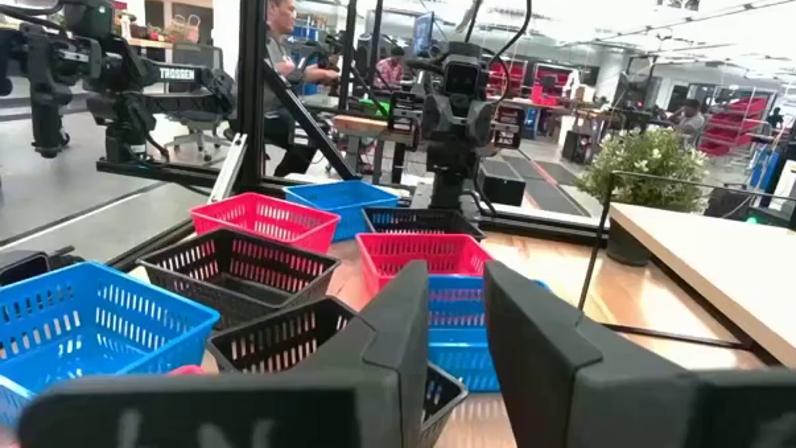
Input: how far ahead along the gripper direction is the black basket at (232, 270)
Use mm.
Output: 333 millimeters.
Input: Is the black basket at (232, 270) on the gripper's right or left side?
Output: Left.
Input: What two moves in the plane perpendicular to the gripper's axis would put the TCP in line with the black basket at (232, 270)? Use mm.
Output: Left: 225 millimeters, then down: 176 millimeters.
